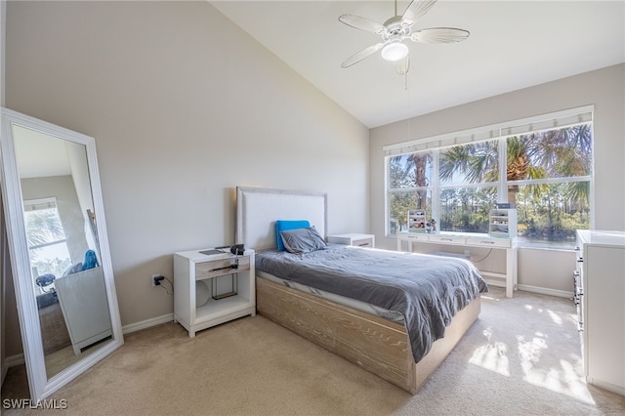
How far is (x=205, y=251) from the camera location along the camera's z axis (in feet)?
8.99

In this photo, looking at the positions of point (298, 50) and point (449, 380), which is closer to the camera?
point (449, 380)

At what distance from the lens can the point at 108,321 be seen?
2.16m

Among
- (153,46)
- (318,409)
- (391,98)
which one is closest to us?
(318,409)

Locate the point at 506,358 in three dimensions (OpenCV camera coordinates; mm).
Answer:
(1504, 1171, 2016)

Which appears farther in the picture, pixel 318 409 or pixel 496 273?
pixel 496 273

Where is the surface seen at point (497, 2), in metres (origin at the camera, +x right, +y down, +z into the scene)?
(1.73, -1.92, 2.43)

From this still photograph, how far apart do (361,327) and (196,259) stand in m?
1.57

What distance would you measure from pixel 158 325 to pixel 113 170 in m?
1.57

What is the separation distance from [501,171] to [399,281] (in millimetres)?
3122

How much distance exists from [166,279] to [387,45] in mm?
3053

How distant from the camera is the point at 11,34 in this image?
6.30 feet

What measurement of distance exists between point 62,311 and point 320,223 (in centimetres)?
304

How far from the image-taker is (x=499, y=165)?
3852mm

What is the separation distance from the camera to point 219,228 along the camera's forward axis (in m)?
3.08

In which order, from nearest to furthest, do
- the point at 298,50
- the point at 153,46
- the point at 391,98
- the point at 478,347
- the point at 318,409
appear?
the point at 318,409 → the point at 478,347 → the point at 153,46 → the point at 298,50 → the point at 391,98

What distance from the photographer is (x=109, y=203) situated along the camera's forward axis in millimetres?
2357

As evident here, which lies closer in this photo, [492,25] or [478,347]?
[478,347]

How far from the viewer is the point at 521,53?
2.94m

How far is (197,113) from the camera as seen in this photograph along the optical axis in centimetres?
290

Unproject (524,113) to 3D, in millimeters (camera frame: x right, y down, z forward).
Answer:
(2872, -1274, 3512)

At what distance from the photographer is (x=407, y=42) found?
9.95 ft

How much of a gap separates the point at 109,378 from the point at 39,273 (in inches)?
33.2
